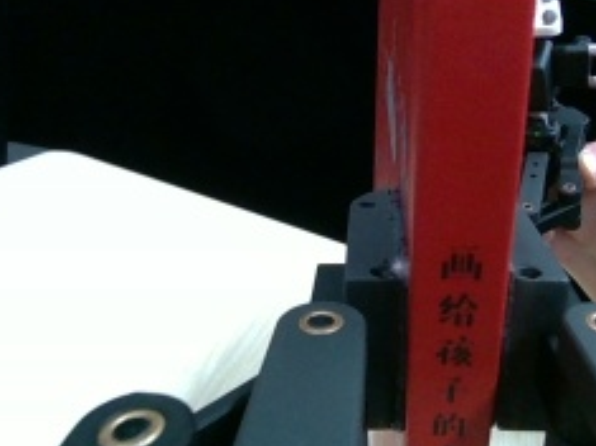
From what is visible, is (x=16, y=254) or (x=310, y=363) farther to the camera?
(x=16, y=254)

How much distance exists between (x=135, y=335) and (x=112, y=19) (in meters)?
1.27

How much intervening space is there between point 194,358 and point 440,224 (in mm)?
366

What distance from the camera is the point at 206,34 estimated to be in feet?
4.61

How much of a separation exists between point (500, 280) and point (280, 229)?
53.5cm

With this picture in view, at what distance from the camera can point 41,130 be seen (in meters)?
1.67

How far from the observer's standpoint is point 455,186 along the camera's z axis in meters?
0.07

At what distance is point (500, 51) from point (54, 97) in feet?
5.70

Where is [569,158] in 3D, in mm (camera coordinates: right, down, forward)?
(126, -30, 240)

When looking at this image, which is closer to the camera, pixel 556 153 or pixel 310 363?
pixel 310 363

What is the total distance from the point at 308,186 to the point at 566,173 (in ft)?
4.03

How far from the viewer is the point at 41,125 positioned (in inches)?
65.60

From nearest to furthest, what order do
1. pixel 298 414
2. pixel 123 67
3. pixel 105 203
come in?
pixel 298 414 → pixel 105 203 → pixel 123 67

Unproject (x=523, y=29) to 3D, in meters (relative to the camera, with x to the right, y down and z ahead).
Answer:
(0.025, -0.022, 0.057)

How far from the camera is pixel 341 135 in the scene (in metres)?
1.37

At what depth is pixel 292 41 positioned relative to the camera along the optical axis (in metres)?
1.33

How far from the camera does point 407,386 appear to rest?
78 millimetres

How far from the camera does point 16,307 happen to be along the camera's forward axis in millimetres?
422

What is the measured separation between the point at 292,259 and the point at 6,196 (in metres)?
0.27

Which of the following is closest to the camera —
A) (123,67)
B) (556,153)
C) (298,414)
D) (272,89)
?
(298,414)

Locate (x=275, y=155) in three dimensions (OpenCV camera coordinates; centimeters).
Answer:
(-5.5, -17.6, 146.0)

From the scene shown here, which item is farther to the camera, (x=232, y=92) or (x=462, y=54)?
(x=232, y=92)

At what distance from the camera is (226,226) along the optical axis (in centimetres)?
58.8
